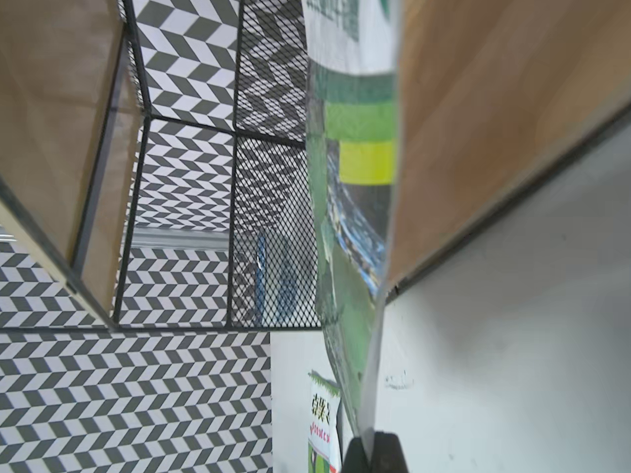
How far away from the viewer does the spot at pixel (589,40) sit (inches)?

3.3 in.

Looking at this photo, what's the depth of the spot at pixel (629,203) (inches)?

3.3 in.

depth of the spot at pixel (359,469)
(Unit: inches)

2.9 in.

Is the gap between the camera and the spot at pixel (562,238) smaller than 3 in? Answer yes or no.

No.

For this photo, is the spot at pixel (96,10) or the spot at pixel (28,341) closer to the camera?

The spot at pixel (96,10).

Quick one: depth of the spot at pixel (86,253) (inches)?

6.4 in.

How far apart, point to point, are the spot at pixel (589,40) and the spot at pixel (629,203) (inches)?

1.7 in.

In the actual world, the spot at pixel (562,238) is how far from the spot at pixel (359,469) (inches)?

3.5 in.

